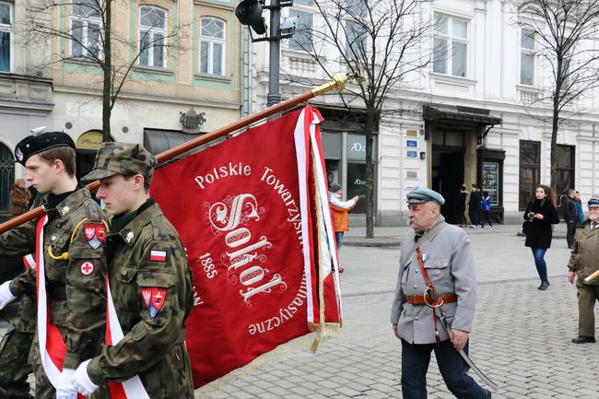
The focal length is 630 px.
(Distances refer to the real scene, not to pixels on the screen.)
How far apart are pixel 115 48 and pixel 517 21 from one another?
1833 cm

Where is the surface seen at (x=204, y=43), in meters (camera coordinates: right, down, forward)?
(-3.36, -5.48, 22.33)

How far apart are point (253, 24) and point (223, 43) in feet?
49.3

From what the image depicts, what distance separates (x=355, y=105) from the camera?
82.1 feet

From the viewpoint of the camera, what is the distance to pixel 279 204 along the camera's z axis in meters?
3.63

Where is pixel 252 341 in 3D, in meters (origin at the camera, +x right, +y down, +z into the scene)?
(-0.26, 0.79, 3.51)

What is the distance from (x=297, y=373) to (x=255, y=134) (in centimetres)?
303

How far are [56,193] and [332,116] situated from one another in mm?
21512

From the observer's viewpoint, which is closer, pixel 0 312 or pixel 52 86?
pixel 0 312

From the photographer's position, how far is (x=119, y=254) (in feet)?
8.69

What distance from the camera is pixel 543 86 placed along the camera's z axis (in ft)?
101

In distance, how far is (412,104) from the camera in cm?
2655

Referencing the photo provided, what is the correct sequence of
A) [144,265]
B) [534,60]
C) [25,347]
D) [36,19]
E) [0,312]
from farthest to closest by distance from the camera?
[534,60], [36,19], [0,312], [25,347], [144,265]

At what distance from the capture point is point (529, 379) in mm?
5754

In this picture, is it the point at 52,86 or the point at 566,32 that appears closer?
the point at 52,86

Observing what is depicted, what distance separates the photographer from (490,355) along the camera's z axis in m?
6.57

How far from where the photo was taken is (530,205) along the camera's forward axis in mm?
11219

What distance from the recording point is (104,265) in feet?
9.23

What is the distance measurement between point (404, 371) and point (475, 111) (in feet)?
83.9

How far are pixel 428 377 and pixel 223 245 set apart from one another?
3133 mm

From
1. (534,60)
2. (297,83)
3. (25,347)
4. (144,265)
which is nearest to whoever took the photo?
(144,265)

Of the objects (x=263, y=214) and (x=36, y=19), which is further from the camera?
(x=36, y=19)

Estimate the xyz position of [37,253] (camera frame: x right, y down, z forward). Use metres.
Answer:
(-1.32, 0.27, 3.18)
